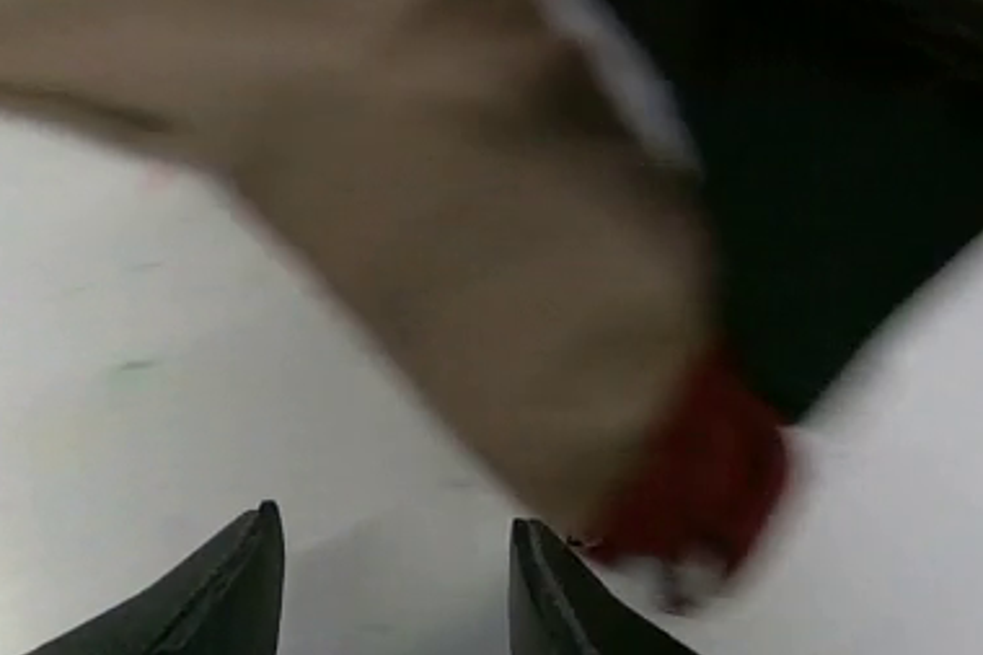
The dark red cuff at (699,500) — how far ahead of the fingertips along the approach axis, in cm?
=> roughly 2.8 cm
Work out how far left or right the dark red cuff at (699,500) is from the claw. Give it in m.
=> 0.055 m right
